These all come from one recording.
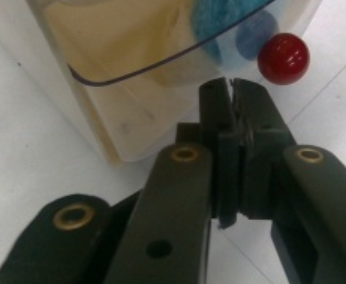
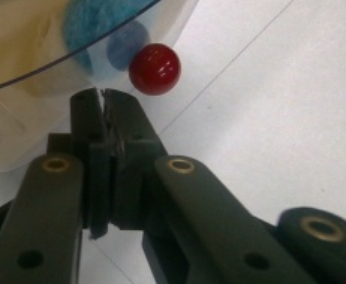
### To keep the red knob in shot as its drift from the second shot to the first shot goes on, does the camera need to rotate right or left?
Right.

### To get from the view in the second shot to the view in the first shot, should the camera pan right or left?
Left.

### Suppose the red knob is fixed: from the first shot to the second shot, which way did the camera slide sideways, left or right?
Right.

